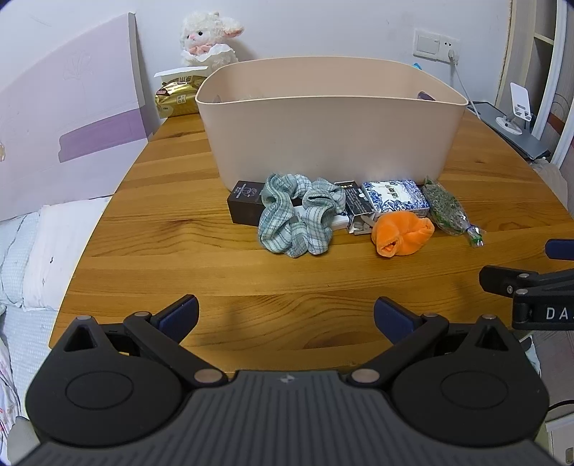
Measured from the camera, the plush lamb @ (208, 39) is 48.4 centimetres away.
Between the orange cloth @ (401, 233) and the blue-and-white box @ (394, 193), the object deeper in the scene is the blue-and-white box.
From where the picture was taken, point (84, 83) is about 51.4 centimetres away.
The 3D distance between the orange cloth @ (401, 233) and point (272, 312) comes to 13.2 centimetres.
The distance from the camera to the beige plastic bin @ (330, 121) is 22.2 centimetres.
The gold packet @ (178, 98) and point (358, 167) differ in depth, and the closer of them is point (358, 167).
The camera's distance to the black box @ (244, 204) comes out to 25.2 centimetres.
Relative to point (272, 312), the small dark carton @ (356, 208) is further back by 4.2 centimetres.
